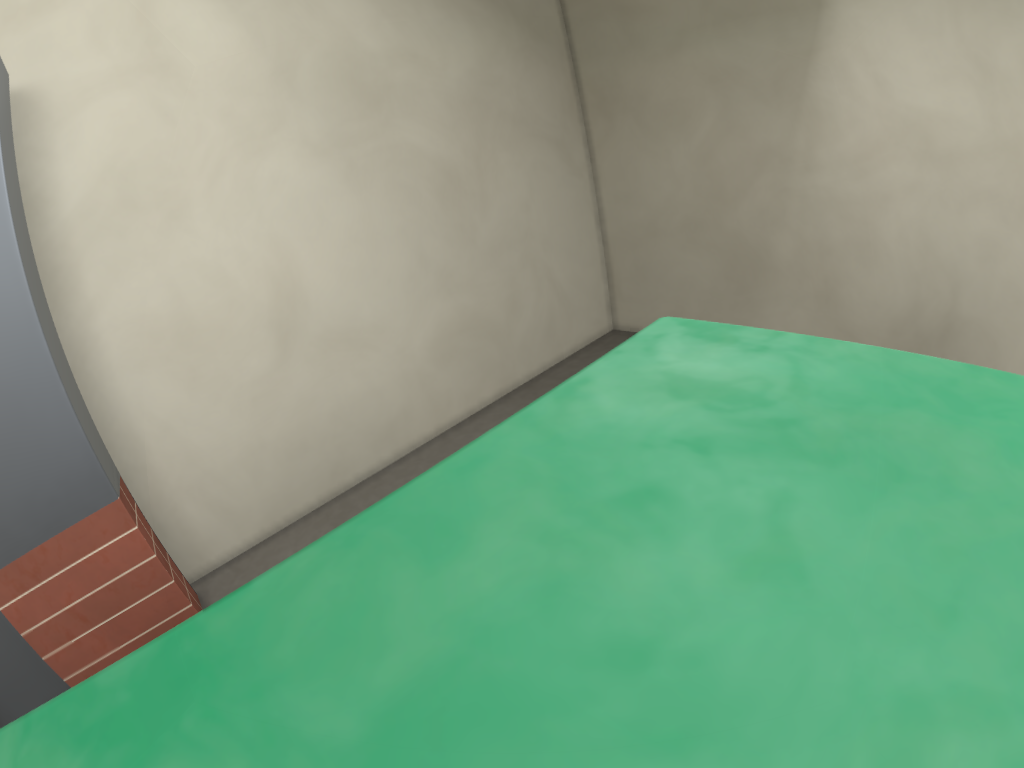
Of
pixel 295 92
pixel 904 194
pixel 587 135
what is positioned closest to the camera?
pixel 295 92

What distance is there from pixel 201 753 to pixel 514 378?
195.4 centimetres

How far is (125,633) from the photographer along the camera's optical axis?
800mm

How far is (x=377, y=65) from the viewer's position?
4.191 feet

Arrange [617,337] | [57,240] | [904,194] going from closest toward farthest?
[57,240] < [904,194] < [617,337]

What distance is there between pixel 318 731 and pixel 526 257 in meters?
1.96

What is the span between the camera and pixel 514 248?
1.88 m

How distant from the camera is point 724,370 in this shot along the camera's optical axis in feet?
0.62

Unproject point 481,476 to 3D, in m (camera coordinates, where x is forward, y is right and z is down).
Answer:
(0.154, -0.010, 0.031)

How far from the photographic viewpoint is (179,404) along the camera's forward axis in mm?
1079

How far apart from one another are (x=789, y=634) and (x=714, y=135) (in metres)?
2.07

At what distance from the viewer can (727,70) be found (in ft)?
4.80

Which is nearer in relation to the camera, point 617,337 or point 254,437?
point 254,437

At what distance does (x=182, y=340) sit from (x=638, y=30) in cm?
213.0

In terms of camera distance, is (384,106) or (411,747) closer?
(411,747)

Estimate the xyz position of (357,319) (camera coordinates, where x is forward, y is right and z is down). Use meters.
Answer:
(1.448, -0.498, -0.208)

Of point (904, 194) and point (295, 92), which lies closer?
point (295, 92)

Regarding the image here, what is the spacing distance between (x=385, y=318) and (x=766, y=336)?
143.3 centimetres

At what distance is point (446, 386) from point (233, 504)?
2.888 ft

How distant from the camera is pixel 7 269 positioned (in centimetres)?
53.9

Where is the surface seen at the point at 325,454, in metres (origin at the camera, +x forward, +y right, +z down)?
(1.444, -0.611, 0.231)

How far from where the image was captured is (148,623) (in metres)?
0.85

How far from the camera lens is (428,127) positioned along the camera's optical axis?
147.6cm
